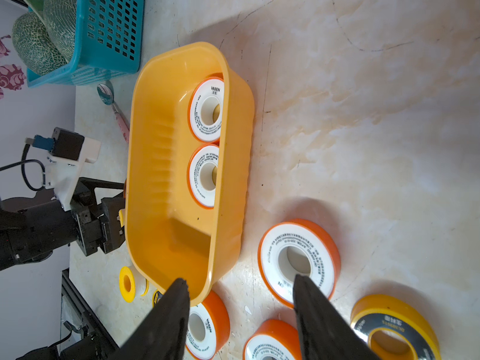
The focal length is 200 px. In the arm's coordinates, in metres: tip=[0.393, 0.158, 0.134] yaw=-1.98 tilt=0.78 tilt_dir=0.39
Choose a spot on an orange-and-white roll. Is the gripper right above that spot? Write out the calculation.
Orange-and-white roll: at (287, 241)
Spot straight below the gripper: (309, 242)
Offset right in the image ≈ -0.019 m
Offset up in the image ≈ -0.003 m
Image right, in the arm's axes = (cos(yaw), sin(yaw)) = (cos(-1.98), sin(-1.98)) = (-0.398, -0.917)
Image up, in the arm's axes = (-sin(yaw), cos(yaw)) = (0.917, -0.398)
Move = offset right × image right + offset up × image up = -0.019 × (-0.398, -0.917) + (-0.003) × (0.917, -0.398) = (0.005, 0.019) m
New position = tip + move = (0.393, 0.158) + (0.005, 0.019) = (0.398, 0.177) m
Length of the move = √(0.005² + 0.019²) = 0.01965 m
Lined up (within 0.02 m)? 0.01965 < 0.02, so yes
